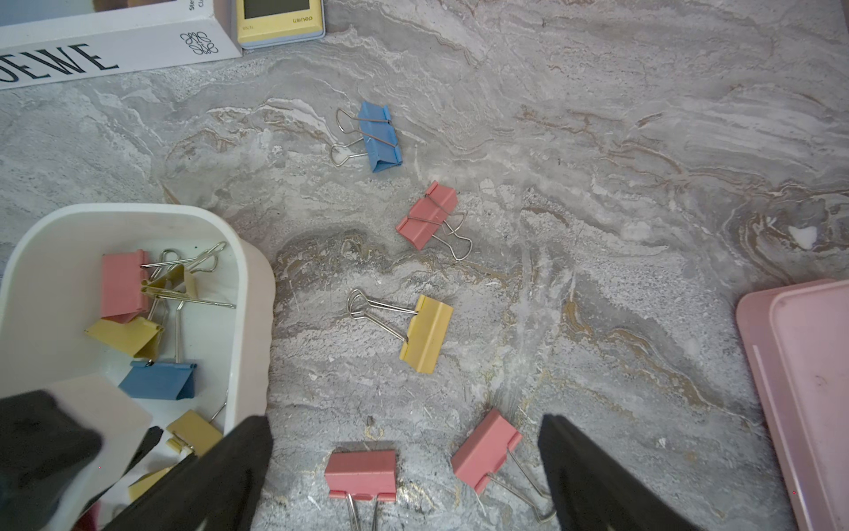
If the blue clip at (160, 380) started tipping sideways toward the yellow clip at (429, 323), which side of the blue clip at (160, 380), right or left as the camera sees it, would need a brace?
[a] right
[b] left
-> [a] right
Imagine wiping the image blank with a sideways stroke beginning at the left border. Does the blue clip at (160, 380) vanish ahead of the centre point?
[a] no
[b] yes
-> [b] yes
